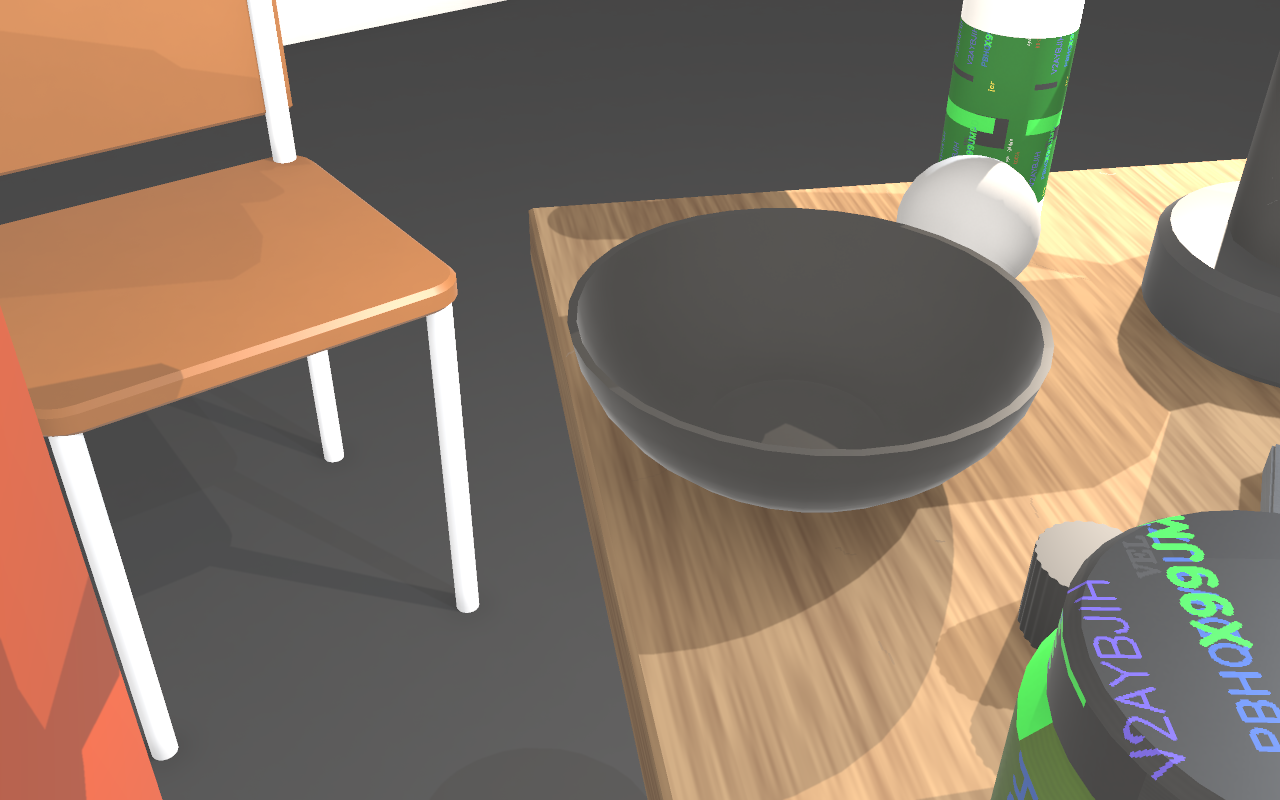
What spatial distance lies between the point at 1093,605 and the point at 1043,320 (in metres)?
0.25

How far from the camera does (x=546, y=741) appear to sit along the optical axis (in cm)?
136.4

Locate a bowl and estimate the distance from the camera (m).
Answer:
(808, 354), 0.460 m

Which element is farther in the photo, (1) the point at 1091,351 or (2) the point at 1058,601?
(1) the point at 1091,351

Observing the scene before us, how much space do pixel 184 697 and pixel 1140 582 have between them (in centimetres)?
141.1

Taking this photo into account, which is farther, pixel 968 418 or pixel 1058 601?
pixel 968 418

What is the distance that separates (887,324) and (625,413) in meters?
0.14

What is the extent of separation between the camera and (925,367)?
1.445 feet

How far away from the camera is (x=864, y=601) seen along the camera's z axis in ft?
1.19

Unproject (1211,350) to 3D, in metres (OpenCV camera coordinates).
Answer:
(0.214, -0.019, 0.465)

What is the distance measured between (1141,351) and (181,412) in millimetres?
1660

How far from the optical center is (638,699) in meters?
0.34

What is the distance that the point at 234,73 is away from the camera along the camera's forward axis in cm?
144.2

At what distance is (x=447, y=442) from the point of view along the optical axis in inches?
54.39

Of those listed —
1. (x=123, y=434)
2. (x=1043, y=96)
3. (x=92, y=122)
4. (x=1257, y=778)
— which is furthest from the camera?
(x=123, y=434)

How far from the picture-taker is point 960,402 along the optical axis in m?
0.42

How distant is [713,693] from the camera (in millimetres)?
332

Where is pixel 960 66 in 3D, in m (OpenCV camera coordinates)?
(0.136, -0.142, 0.526)
